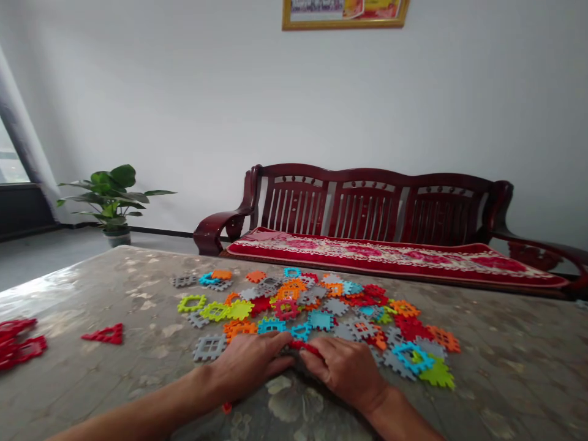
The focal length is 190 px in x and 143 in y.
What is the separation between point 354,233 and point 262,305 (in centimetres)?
107.4

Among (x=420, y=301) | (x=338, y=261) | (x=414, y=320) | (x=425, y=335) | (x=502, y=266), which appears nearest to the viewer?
(x=425, y=335)

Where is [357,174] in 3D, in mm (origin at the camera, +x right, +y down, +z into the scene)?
(440, -425, 1321)

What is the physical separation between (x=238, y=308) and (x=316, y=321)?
17.7 centimetres

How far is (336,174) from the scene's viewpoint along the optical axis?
4.427 feet

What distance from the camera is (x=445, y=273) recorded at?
892 mm

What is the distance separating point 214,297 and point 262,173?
3.897ft

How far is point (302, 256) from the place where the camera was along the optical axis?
3.121ft

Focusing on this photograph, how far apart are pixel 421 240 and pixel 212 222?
1.368 m

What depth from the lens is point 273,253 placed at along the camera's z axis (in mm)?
973

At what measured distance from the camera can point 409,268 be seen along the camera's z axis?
90.4 cm

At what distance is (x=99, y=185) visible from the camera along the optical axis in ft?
4.624

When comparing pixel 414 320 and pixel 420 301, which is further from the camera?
pixel 420 301

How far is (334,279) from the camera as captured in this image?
0.561 meters

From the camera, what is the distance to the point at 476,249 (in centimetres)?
128.2

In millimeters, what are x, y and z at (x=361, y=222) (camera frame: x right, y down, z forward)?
(483, 15, 1372)

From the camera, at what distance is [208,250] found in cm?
95.9

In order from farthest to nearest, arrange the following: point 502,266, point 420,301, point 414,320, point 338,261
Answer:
1. point 502,266
2. point 338,261
3. point 420,301
4. point 414,320

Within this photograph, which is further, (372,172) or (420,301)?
(372,172)

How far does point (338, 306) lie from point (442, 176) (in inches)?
54.48

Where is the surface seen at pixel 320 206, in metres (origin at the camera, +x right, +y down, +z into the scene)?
(0.186, -0.139, 1.385)

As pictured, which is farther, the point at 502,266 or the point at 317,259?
the point at 502,266

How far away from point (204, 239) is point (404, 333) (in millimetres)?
872
